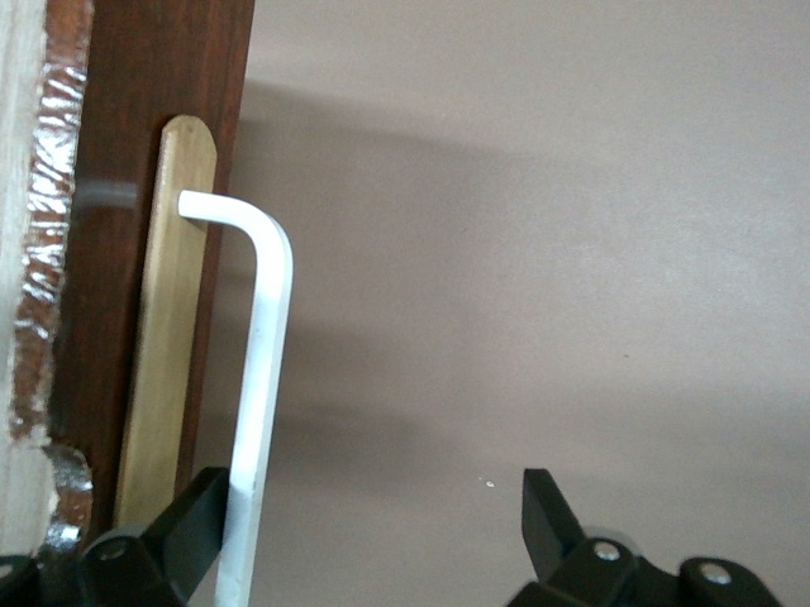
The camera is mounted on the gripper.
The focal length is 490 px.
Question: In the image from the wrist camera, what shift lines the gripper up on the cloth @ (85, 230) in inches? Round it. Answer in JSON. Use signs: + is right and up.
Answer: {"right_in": null, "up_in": null}

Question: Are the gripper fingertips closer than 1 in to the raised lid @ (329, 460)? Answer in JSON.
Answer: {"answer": null}

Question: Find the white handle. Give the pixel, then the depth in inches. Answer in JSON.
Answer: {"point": [261, 367], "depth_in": 5}

